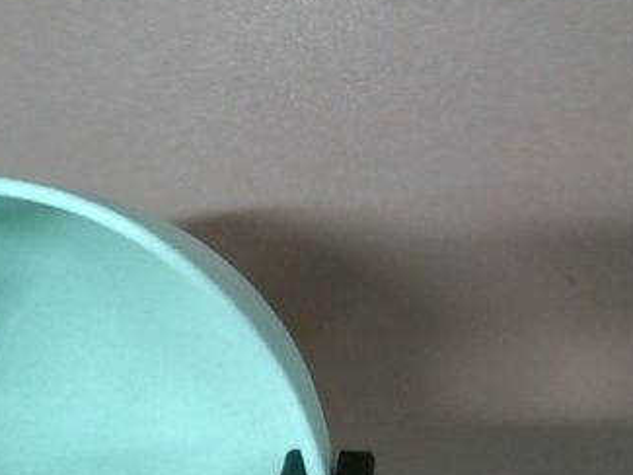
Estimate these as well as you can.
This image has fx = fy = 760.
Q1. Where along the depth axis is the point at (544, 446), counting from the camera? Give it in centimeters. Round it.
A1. 21 centimeters

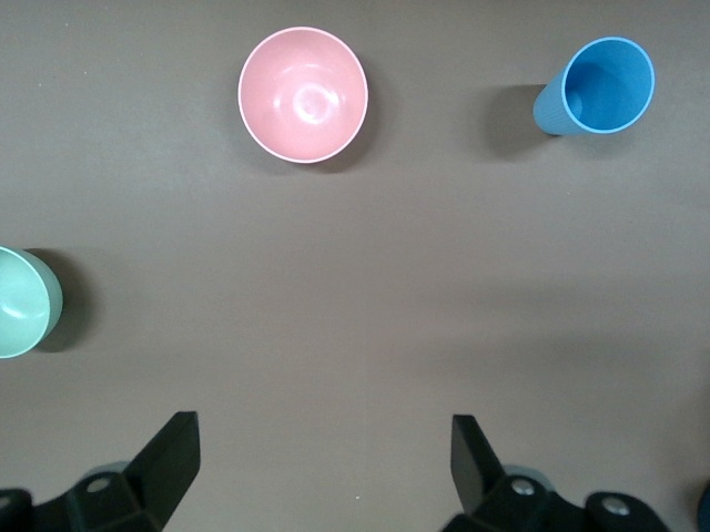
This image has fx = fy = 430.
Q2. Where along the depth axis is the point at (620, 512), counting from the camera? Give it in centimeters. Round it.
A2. 9 centimeters

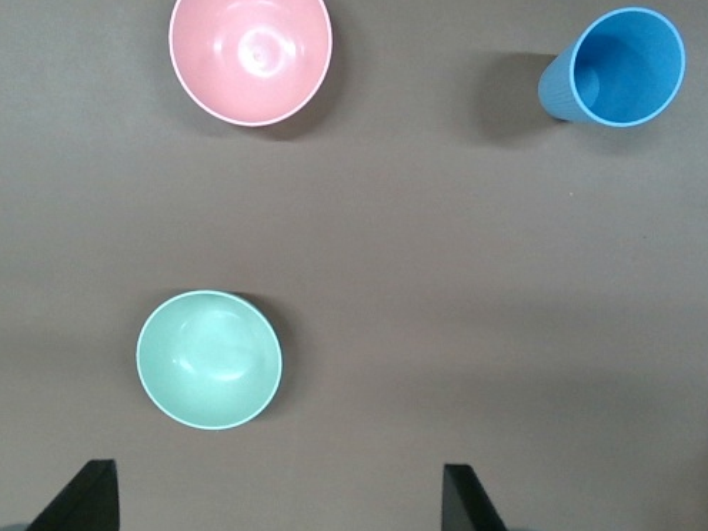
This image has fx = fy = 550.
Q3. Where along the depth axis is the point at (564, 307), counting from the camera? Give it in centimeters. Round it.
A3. 55 centimeters

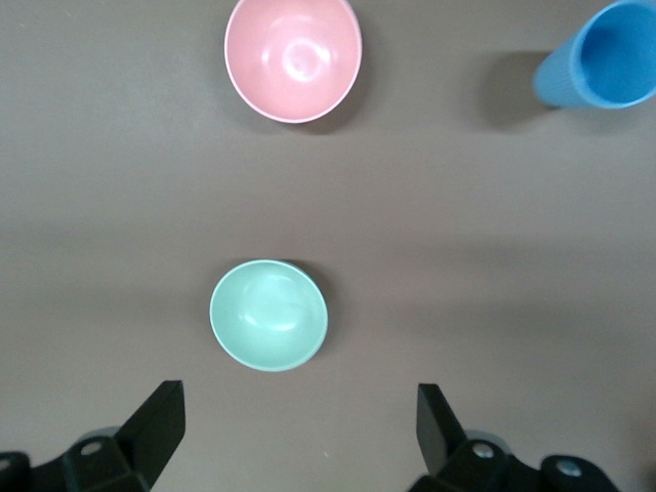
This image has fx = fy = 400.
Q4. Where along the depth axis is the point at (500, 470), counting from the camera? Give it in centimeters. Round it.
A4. 10 centimeters

